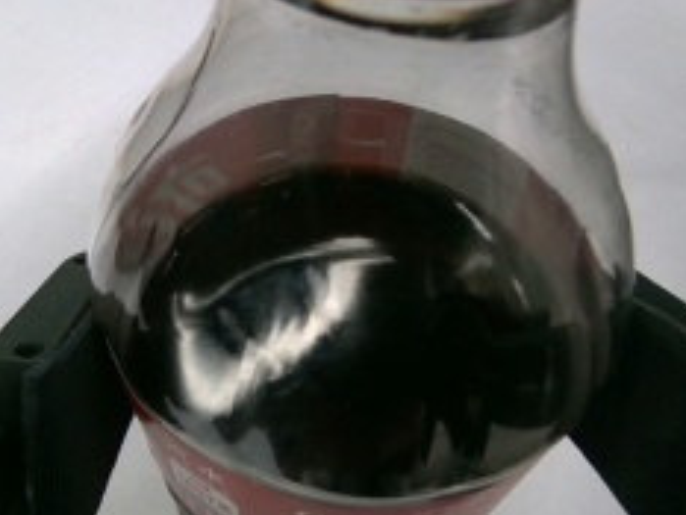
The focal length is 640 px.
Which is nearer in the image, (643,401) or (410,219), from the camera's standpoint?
(410,219)

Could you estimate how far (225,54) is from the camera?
63 mm

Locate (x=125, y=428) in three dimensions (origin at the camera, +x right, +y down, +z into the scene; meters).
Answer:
(-0.033, 0.026, 0.093)

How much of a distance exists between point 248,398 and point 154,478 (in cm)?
14.8

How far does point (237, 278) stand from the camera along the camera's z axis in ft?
0.22

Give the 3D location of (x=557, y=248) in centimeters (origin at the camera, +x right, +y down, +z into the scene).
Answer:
(2.3, -0.1, 7.2)

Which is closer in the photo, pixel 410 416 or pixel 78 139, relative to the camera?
pixel 410 416

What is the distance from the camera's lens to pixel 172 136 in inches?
2.81

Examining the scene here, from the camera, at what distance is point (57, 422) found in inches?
2.92

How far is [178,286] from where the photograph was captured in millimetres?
70

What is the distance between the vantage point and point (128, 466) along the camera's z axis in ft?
0.64

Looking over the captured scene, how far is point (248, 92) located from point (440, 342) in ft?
0.11

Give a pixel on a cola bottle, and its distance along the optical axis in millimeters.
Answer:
(360, 369), 67 millimeters

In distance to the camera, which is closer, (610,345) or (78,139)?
(610,345)

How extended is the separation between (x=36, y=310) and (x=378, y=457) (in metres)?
0.05

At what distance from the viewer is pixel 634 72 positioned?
1.103 feet

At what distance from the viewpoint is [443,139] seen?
6.4 cm
